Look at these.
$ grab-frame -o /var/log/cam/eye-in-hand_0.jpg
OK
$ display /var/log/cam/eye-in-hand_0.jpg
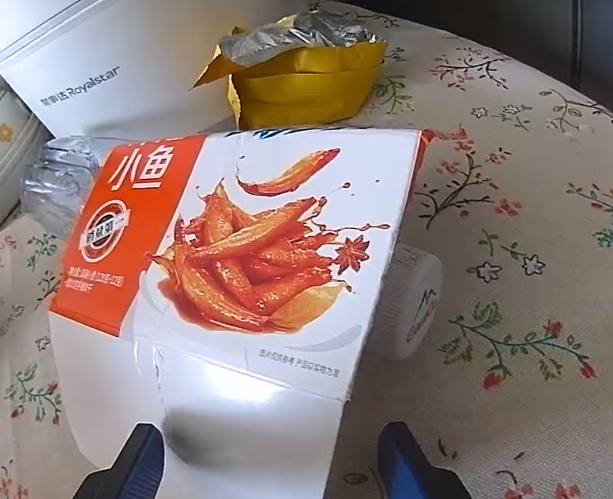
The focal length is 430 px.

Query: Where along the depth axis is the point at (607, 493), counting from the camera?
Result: approximately 88 millimetres
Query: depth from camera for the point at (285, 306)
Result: approximately 97 millimetres
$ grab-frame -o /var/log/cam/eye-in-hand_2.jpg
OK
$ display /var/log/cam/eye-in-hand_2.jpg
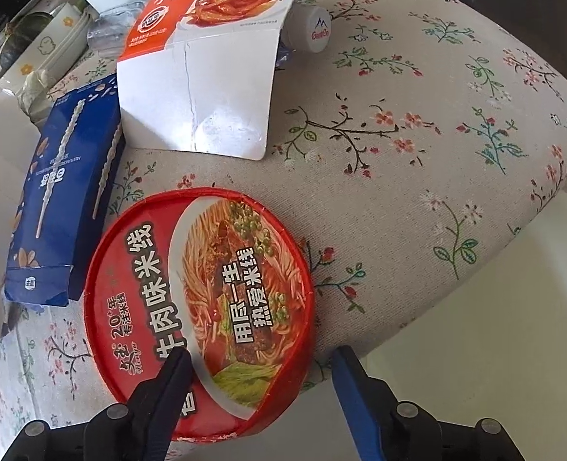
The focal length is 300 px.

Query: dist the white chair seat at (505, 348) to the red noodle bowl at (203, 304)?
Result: approximately 370 millimetres
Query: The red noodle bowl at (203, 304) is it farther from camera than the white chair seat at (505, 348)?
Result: no
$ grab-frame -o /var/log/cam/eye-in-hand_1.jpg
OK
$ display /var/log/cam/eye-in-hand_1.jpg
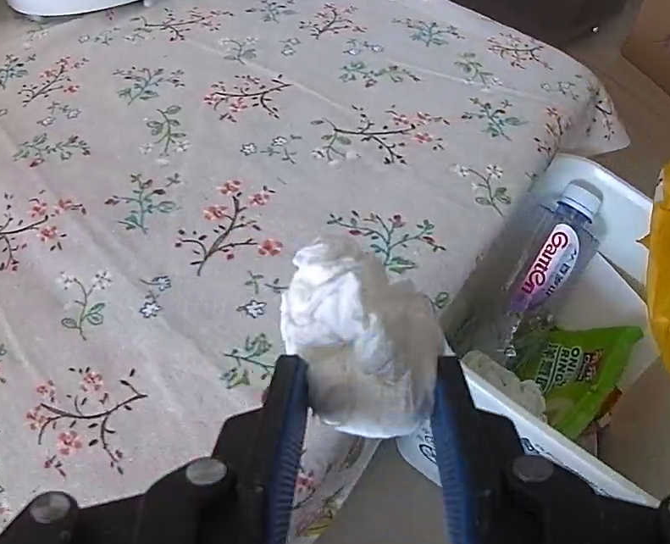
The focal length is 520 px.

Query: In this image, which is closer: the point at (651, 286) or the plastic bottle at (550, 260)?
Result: the point at (651, 286)
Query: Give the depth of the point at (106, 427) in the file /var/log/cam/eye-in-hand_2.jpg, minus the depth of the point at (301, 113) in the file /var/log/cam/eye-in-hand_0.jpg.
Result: -172 millimetres
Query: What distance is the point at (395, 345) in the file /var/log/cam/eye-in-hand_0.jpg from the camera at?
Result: approximately 110 millimetres
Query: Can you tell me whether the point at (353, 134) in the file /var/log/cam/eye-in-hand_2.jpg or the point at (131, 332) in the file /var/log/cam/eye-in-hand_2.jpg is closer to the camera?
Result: the point at (131, 332) in the file /var/log/cam/eye-in-hand_2.jpg
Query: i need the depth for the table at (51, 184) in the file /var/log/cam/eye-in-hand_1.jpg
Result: approximately 263 millimetres
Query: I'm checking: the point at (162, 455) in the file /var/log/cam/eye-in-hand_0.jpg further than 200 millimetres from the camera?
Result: no
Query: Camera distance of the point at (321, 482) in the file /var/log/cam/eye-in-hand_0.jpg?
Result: approximately 85 millimetres
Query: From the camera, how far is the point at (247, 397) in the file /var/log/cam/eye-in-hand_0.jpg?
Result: approximately 93 millimetres
